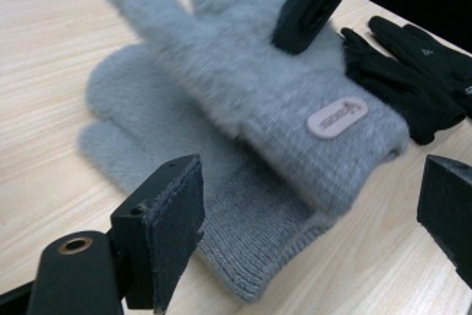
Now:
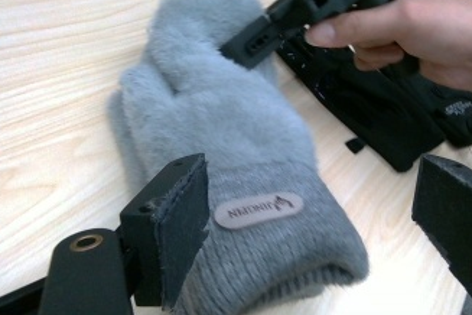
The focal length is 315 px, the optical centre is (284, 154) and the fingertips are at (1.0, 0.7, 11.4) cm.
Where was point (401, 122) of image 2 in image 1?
[420, 101]
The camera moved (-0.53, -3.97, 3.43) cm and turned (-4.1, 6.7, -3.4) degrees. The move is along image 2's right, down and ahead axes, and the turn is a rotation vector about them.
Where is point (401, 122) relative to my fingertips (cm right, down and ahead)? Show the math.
Same point in image 1: (420, 101)
Lens distortion: small
Without the rotation = (420, 101) rotated by (4.1, -6.7, 3.4) degrees = (383, 87)
Disparity in y = 87 - 122 = -35 px
Pixels from centre = 87 - 154 = -67 px
Depth = (focal length * move down - pixels from centre * move ahead) / disparity = (315 * (-3.97) - (-67) * 3.43) / (-35) = (-1250.55 - (-229.81)) / (-35) = -1020.74 / (-35) = 29.2 cm
Right of the camera = (x - centre x) * depth / focal length = (401 - 284) * 29.2 / 315 = 10.8 cm
Down from the camera = (y - centre y) * depth / focal length = (122 - 154) * 29.2 / 315 = -3.0 cm
From the fingertips = (right, down, depth) - fingertips = (10.8, -3.0, 29.2) - (1.0, 0.7, 11.4) = (9.8, -3.7, 17.8) cm
If I closed now, would that point be between the fingertips? no
